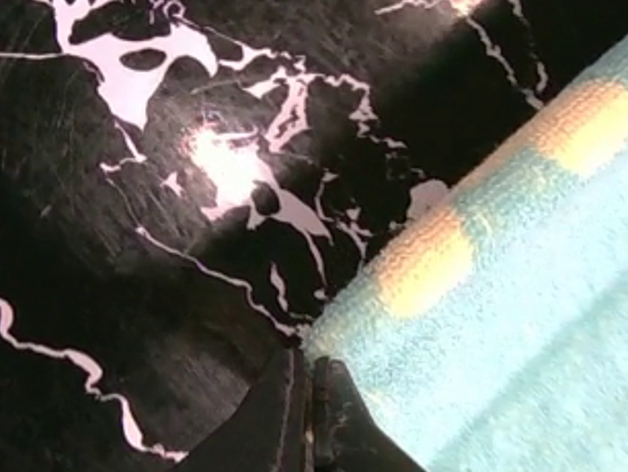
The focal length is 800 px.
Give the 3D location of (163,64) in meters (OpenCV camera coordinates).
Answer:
(-0.034, -0.039, 0.185)

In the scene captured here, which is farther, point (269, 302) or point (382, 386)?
point (269, 302)

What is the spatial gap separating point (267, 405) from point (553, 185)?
76 millimetres

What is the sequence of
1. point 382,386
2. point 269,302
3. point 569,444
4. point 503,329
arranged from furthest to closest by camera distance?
1. point 569,444
2. point 269,302
3. point 503,329
4. point 382,386

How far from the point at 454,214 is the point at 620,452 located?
0.413ft

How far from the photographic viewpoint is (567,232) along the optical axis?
168 millimetres

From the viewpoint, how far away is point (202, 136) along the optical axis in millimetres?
190

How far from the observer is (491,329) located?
174 mm

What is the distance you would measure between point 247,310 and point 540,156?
0.083m

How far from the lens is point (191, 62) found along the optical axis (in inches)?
7.36

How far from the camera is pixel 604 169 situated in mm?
161

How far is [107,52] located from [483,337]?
0.104m

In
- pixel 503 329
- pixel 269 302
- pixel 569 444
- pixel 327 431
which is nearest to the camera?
pixel 327 431

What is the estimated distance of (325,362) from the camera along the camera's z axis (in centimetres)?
13.5

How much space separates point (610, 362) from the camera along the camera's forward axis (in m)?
0.229

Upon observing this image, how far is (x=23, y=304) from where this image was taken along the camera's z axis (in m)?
0.182

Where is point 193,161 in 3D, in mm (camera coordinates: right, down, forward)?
(-28, -17, 190)

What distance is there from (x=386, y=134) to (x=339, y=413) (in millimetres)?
110

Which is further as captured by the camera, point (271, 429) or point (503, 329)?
point (503, 329)

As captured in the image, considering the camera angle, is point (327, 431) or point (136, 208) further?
point (136, 208)

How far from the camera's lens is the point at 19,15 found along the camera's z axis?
173 millimetres

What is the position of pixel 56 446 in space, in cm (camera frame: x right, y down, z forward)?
(-6.1, 5.0, 18.9)

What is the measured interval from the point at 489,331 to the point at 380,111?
64 mm
